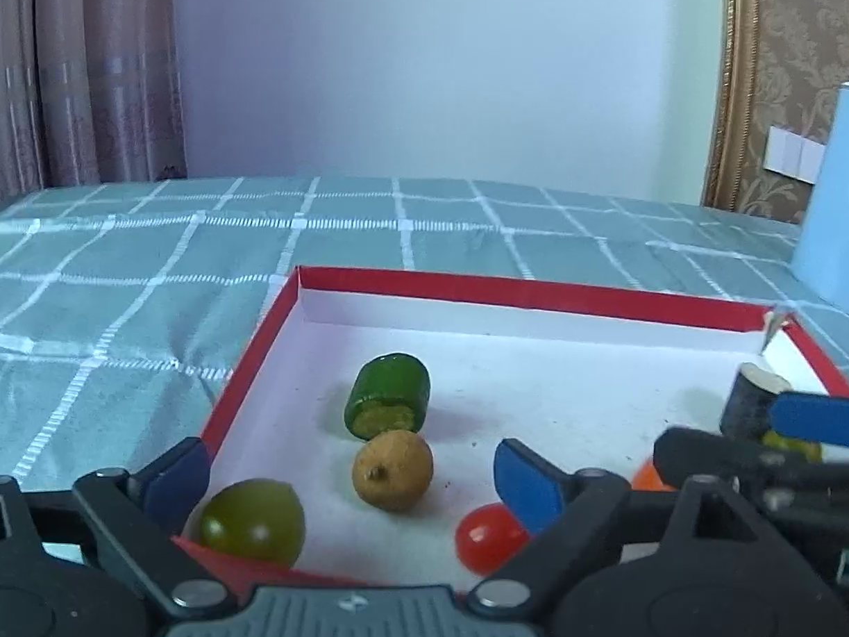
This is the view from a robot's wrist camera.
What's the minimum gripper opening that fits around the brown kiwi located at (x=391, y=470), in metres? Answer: ~0.03 metres
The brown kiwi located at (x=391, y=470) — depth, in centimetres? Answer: ~17 centimetres
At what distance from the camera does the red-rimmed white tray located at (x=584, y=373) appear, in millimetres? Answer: ~259 millimetres
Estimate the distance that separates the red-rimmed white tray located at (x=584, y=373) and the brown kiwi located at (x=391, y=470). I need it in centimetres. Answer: ~14 centimetres
